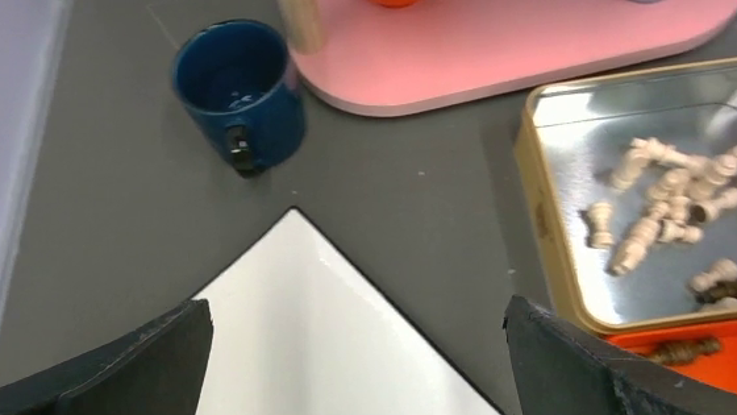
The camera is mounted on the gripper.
If the centre marker had to be moved to sit on the orange tray near (736, 370), should the marker go right or left?
Right.
If you cut the picture in two and binned the half with the part of the orange tray near (736, 370), which half, left or right, did you bin?
Right.
